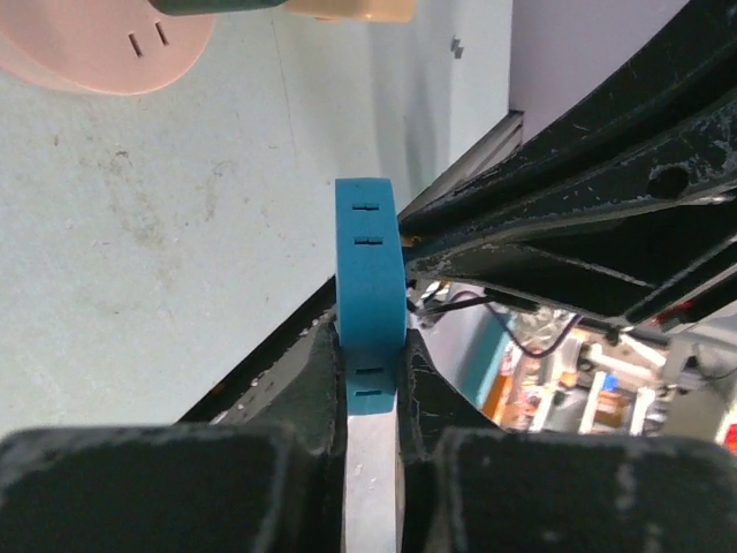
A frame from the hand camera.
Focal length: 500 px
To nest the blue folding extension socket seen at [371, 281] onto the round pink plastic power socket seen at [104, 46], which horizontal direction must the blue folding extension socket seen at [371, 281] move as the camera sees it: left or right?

Left

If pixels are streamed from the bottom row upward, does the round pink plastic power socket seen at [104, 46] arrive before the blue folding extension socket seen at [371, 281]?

No

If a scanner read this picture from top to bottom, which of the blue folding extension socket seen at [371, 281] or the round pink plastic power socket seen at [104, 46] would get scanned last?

The blue folding extension socket

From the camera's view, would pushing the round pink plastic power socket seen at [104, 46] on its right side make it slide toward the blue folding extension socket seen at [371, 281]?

No

